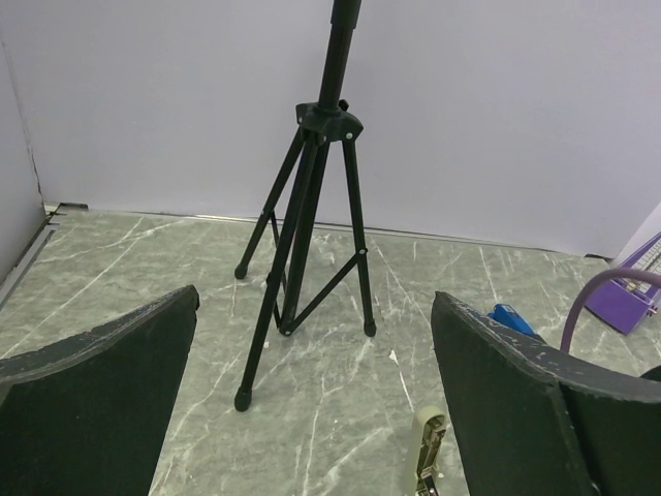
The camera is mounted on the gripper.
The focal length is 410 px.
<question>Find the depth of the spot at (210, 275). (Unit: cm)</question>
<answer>Its depth is about 61.9 centimeters.</answer>
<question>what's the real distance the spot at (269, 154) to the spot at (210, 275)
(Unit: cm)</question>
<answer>Estimated: 22.9 centimeters.</answer>
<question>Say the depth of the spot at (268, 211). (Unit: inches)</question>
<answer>19.9 inches, roughly.</answer>
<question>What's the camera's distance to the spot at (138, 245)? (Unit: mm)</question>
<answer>Looks like 640 millimeters.</answer>
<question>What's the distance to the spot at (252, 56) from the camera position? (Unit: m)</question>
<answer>Roughly 0.593 meters from the viewpoint.</answer>
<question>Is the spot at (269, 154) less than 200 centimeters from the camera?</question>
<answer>yep</answer>
